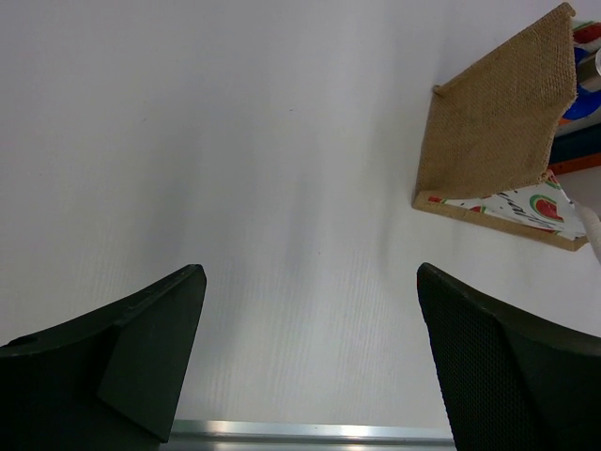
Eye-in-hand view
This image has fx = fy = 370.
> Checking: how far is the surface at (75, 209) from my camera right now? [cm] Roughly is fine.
Looks like 32 cm.
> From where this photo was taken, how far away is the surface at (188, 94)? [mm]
The surface at (188, 94) sits about 341 mm away.
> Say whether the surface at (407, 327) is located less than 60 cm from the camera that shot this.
Yes.
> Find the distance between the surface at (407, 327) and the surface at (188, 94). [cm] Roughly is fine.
~31 cm
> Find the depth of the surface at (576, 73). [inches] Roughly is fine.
Depth: 11 in.
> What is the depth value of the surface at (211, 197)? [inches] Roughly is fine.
Maybe 13 in.
